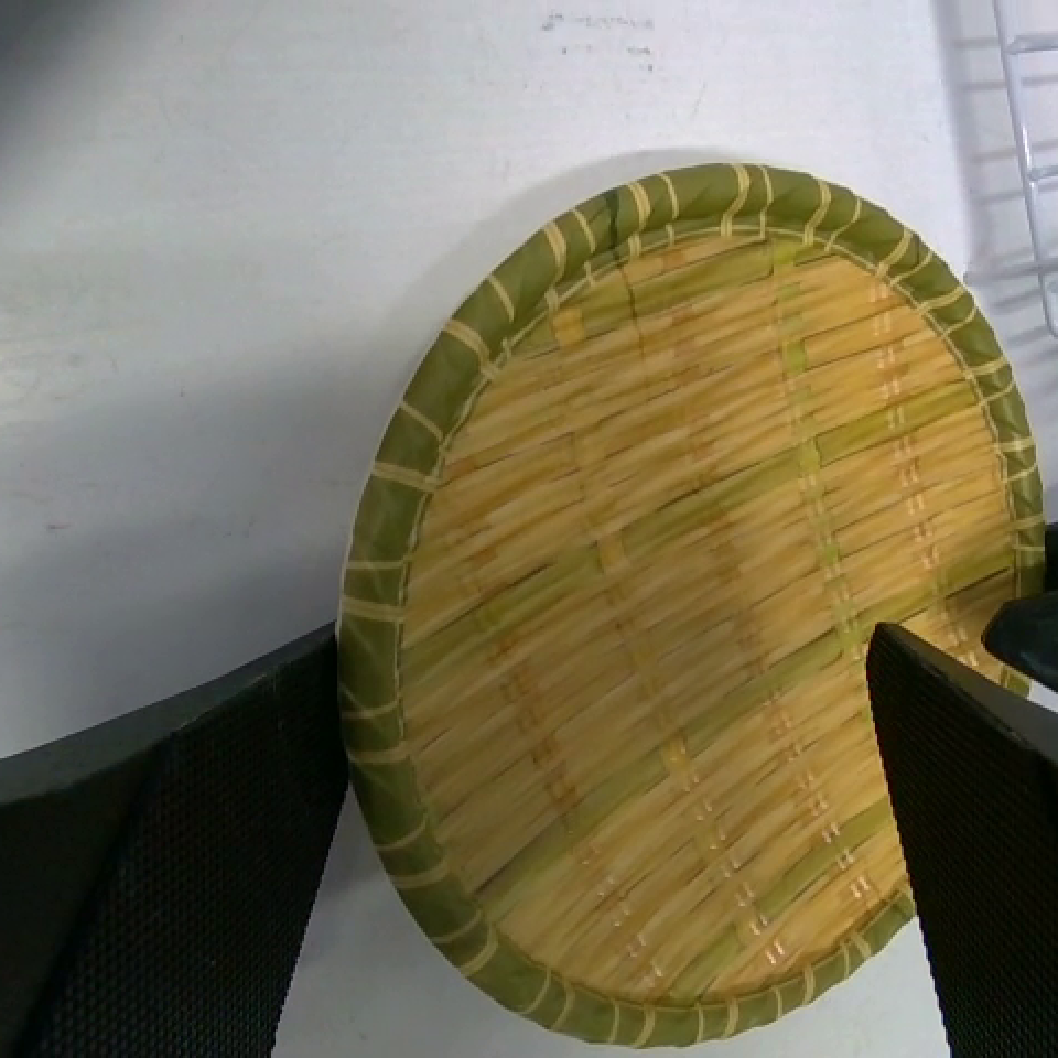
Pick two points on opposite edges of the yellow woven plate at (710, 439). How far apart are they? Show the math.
True size ≈ 16.3 cm
Edges: (516, 1011), (839, 188)
Size in the image = √((839 − 516)² + (1011 − 188)²) = 884 px
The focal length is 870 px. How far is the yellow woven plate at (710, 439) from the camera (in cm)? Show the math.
Depth = focal length × true size / size in the image = 870 × 16.3 / 884 = 16.0 cm
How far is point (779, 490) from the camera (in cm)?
17.9
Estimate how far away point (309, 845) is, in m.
0.125
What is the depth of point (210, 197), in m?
0.131
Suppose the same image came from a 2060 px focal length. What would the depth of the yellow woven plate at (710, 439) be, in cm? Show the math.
Depth = focal length × true size / size in the image = 2060 × 16.3 / 884 = 38.0 cm
